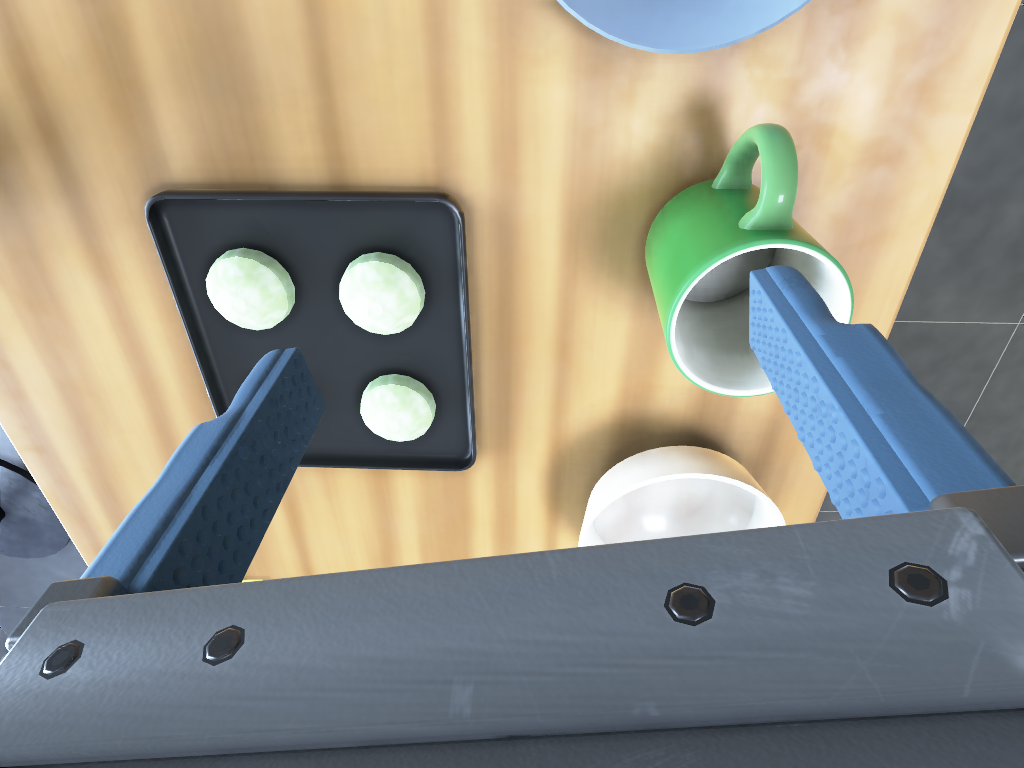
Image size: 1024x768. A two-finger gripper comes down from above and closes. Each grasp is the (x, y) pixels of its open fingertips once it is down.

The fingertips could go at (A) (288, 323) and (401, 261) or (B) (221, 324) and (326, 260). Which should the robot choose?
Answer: B

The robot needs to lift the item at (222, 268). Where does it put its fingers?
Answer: [[209, 239], [307, 318]]

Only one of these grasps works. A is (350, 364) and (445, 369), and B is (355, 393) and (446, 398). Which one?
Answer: B

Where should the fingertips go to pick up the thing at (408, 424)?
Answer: [[351, 379], [450, 412]]

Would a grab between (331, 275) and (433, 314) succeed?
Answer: Yes

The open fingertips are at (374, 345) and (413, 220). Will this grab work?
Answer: Yes

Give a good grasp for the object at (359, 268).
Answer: [[332, 256], [438, 311]]

